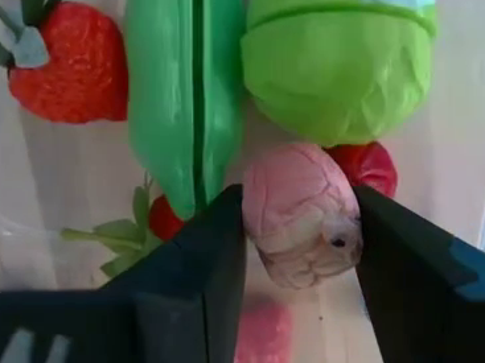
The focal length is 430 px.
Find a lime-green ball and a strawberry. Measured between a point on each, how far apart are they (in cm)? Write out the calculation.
Lime-green ball: pixel (341, 20), depth ≈ 9.3 cm
Strawberry: pixel (65, 60), depth ≈ 10.5 cm
Gap in the image plane ≈ 6.6 cm
Depth gap = 10.5 - 9.3 = 1.2 cm
Distance = √(gap in the image plane² + depth gap²) = √(6.6² + 1.2²) = 6.7 cm
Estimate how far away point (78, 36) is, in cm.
10.4
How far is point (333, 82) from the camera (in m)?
0.096
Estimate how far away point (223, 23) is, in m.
0.101
